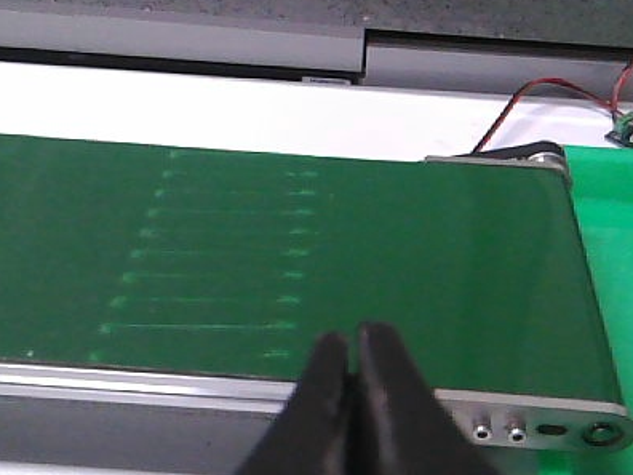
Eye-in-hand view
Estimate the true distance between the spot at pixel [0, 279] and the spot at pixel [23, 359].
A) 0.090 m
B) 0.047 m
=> B)
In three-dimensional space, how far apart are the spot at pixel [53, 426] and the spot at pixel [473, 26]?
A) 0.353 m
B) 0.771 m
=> A)
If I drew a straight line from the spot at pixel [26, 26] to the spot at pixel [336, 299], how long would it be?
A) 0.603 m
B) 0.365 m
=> B)
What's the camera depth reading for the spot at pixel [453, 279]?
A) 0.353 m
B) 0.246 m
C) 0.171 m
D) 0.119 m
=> A)
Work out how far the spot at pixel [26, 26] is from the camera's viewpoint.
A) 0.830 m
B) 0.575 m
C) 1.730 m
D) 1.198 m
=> B)
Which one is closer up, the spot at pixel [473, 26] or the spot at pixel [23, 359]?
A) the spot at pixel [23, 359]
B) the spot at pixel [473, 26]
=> A)
